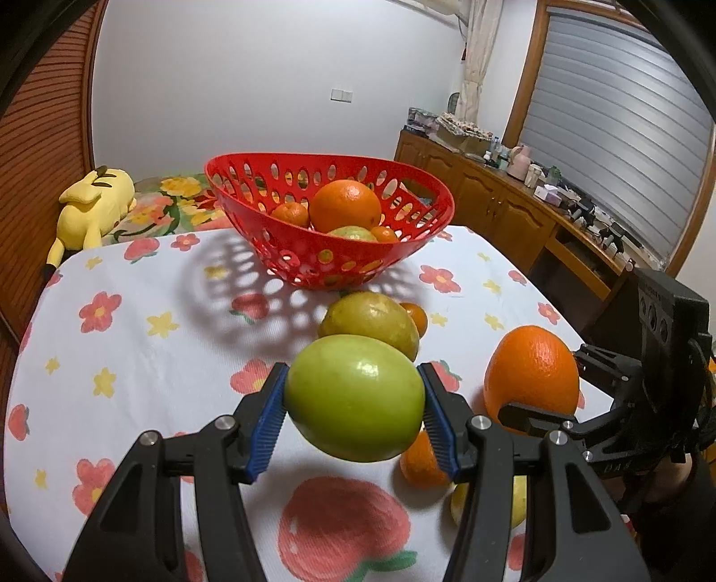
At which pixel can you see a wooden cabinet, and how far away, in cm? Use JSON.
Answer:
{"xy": [505, 201], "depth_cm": 132.2}

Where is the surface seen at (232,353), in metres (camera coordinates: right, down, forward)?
(-0.094, 0.042, 0.191)

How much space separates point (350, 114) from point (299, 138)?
0.45 metres

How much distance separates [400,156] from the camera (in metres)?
2.13

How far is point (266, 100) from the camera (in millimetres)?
1495

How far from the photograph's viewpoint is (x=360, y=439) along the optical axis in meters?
0.08

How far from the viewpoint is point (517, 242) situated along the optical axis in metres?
1.30

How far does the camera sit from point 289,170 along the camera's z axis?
12.75 inches

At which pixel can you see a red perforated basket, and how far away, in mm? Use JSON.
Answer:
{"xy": [286, 244], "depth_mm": 180}

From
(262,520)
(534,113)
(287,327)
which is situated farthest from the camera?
(534,113)

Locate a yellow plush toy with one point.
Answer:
(91, 206)

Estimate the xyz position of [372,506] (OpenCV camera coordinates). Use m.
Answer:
(0.010, 0.125, 0.131)

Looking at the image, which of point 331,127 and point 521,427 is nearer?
point 521,427

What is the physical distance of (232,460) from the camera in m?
0.06

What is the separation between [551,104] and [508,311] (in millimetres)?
1980

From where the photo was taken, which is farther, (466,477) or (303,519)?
(303,519)

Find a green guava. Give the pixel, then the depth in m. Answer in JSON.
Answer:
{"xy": [354, 398], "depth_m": 0.086}

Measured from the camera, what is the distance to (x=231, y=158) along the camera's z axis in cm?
24.6

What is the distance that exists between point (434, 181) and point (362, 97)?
203.1cm

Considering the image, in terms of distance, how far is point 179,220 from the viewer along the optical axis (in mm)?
795
